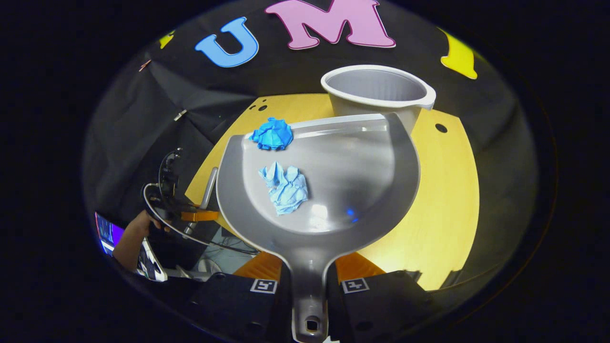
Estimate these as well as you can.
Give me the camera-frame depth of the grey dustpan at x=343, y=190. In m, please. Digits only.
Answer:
0.142
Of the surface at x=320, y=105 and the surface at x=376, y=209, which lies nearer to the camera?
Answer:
surface at x=376, y=209
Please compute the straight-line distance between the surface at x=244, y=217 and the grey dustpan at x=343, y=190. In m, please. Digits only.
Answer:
0.098
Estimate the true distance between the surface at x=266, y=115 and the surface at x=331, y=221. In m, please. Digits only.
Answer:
0.443
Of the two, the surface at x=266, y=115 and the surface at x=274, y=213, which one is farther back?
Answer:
surface at x=266, y=115
